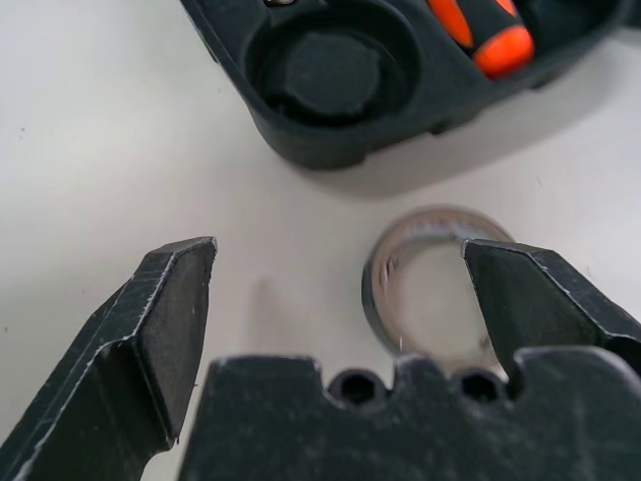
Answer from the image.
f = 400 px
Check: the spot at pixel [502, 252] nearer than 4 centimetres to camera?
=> no
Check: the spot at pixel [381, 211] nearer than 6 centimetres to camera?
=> no
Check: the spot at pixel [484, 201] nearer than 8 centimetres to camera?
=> no
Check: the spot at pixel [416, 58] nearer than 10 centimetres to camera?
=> no
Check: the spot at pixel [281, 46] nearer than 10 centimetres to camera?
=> no
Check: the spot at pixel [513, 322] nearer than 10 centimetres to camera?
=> yes
